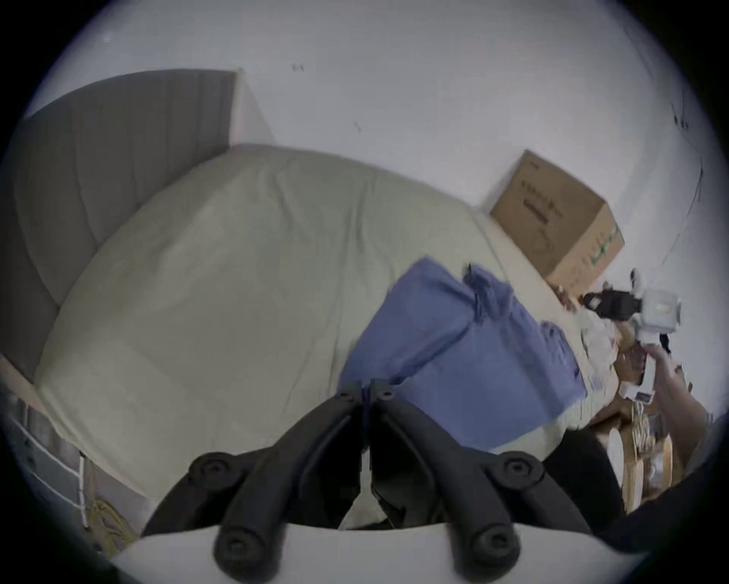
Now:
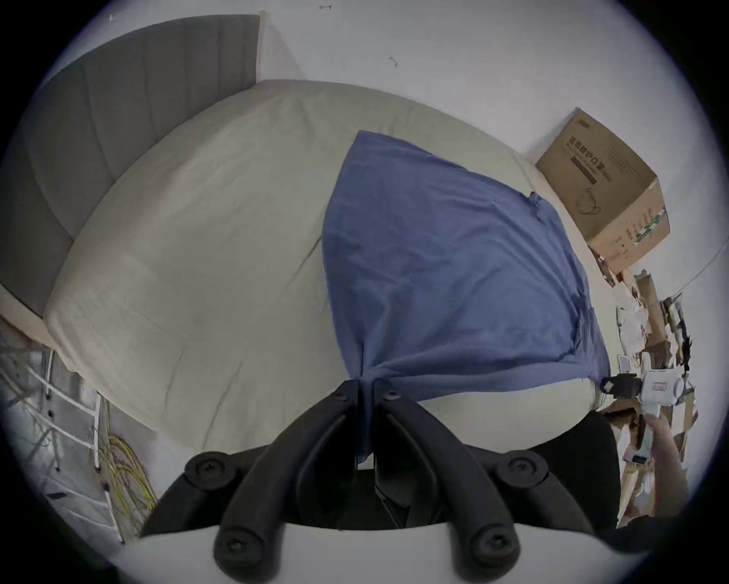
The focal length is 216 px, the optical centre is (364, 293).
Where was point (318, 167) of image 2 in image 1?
[301, 260]
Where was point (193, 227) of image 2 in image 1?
[192, 323]
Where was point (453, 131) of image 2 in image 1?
[414, 199]
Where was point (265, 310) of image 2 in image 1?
[279, 407]
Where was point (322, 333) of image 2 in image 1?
hidden
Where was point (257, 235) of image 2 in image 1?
[257, 336]
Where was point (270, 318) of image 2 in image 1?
[284, 413]
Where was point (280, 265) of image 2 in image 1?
[284, 365]
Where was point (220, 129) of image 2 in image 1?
[201, 205]
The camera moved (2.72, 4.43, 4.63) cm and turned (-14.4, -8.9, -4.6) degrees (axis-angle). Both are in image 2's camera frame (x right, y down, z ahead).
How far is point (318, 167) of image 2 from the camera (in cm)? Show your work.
Match in image 1: (301, 260)
Lens distortion: too large to triangulate
Depth by eye ≈ 29.2 cm
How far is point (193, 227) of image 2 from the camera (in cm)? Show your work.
Match in image 1: (192, 323)
Lens distortion: too large to triangulate
Depth by eye ≈ 20.4 cm
